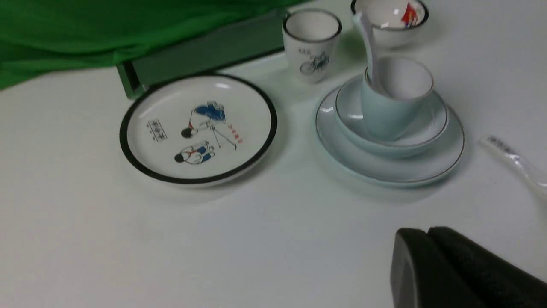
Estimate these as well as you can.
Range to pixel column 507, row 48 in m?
0.605

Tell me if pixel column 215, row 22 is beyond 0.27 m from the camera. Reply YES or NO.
YES

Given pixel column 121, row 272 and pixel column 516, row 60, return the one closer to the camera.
pixel column 121, row 272

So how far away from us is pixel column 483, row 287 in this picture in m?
0.087

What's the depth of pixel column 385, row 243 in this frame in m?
0.389

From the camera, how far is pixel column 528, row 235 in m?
0.393

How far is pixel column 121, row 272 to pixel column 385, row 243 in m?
0.259

